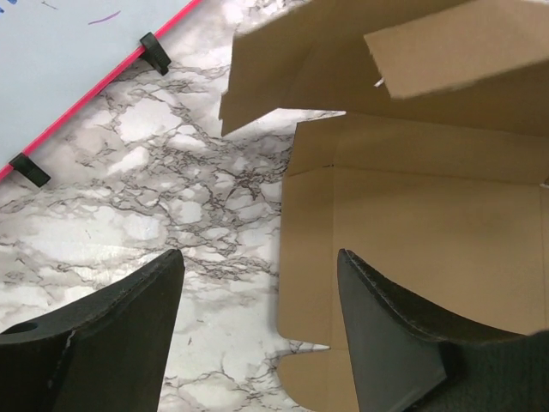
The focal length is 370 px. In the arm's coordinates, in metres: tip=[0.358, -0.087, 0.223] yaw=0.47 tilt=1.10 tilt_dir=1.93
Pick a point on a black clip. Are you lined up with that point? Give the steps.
Black clip: pixel (153, 56)
Where the gripper would land if lowered straight down: (219, 276)
Gap right in the image ≈ -0.069 m
Gap up in the image ≈ 0.197 m
Image right, in the arm's axes = (cos(yaw), sin(yaw)) = (cos(0.47), sin(0.47)) = (0.892, 0.453)
Image up, in the arm's axes = (-sin(yaw), cos(yaw)) = (-0.453, 0.892)
Move = gap right × image right + gap up × image up = -0.069 × (0.892, 0.453) + 0.197 × (-0.453, 0.892) = (-0.151, 0.144) m
Target = tip + move = (0.358, -0.087) + (-0.151, 0.144) = (0.207, 0.057) m
Length of the move = √((-0.151)² + 0.144²) = 0.209 m
Lined up (within 0.02 m)? 0.209 ≥ 0.02, so no
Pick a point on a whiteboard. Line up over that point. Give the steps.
Whiteboard: pixel (12, 56)
Where the gripper would land if lowered straight down: (219, 276)
Gap right in the image ≈ -0.165 m
Gap up in the image ≈ 0.157 m
Image right, in the arm's axes = (cos(yaw), sin(yaw)) = (cos(0.47), sin(0.47)) = (0.892, 0.453)
Image up, in the arm's axes = (-sin(yaw), cos(yaw)) = (-0.453, 0.892)
Move = gap right × image right + gap up × image up = -0.165 × (0.892, 0.453) + 0.157 × (-0.453, 0.892) = (-0.218, 0.065) m
Target = tip + move = (0.358, -0.087) + (-0.218, 0.065) = (0.140, -0.022) m
Length of the move = √((-0.218)² + 0.065²) = 0.227 m
Lined up before moving (within 0.02 m)? 0.227 ≥ 0.02, so no
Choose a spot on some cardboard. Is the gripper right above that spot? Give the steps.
Cardboard: pixel (443, 182)
Where the gripper would land if lowered straight down: (219, 276)
Gap right in the image ≈ 0.234 m
Gap up in the image ≈ 0.101 m
Image right, in the arm's axes = (cos(yaw), sin(yaw)) = (cos(0.47), sin(0.47)) = (0.892, 0.453)
Image up, in the arm's axes = (-sin(yaw), cos(yaw)) = (-0.453, 0.892)
Move = gap right × image right + gap up × image up = 0.234 × (0.892, 0.453) + 0.101 × (-0.453, 0.892) = (0.163, 0.196) m
Target = tip + move = (0.358, -0.087) + (0.163, 0.196) = (0.521, 0.109) m
Length of the move = √(0.163² + 0.196²) = 0.255 m
Lined up (within 0.02 m)? 0.255 ≥ 0.02, so no
